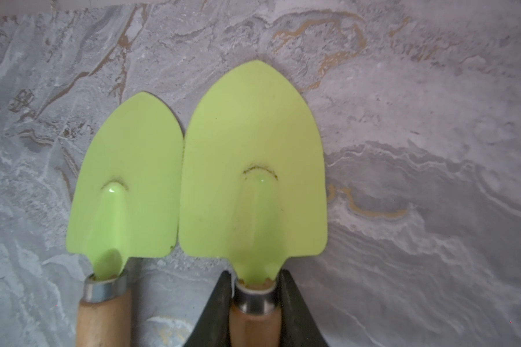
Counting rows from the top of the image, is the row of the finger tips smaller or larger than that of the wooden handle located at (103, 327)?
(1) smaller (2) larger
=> 1
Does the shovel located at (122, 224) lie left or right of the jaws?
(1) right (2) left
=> 2
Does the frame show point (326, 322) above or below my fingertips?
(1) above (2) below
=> 2
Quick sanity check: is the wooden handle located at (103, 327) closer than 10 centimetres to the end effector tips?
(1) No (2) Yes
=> 2
